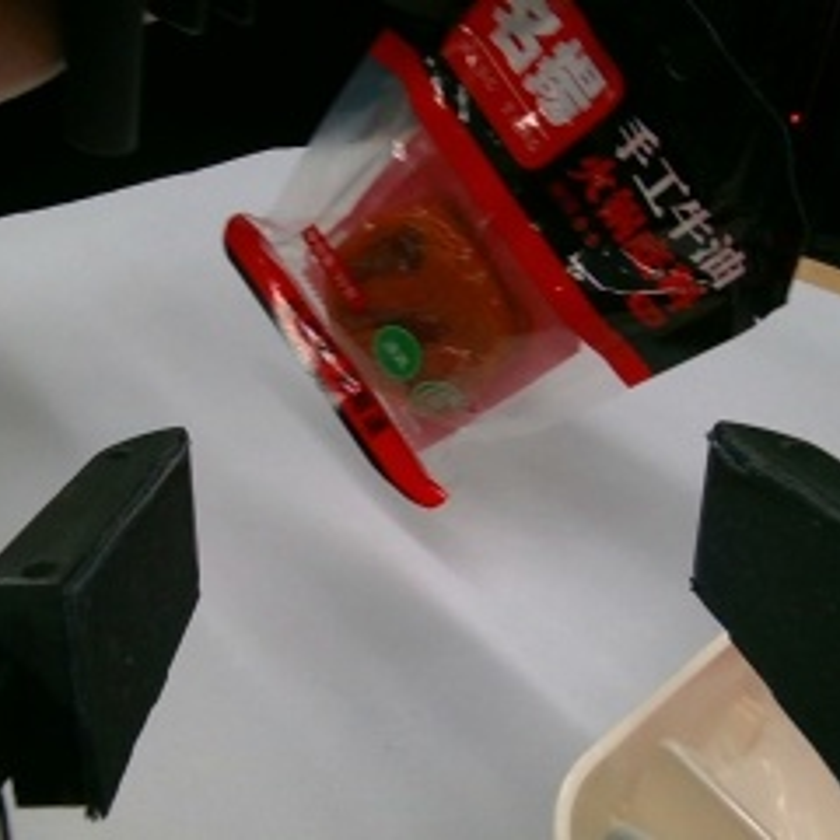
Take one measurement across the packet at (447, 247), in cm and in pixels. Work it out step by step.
Actual span ≈ 13.5 cm
Endpoints: (288, 339), (743, 78)
Span in pixels = √((743 − 288)² + (339 − 78)²) = 525 px
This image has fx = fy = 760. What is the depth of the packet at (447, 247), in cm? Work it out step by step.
Depth = focal length × actual span / span in pixels = 760 × 13.5 / 525 = 19.5 cm
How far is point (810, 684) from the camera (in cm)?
7.9
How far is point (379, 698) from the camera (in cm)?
23.2
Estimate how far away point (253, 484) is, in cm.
31.1
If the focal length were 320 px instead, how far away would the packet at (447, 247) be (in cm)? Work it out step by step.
Depth = focal length × actual span / span in pixels = 320 × 13.5 / 525 = 8.2 cm
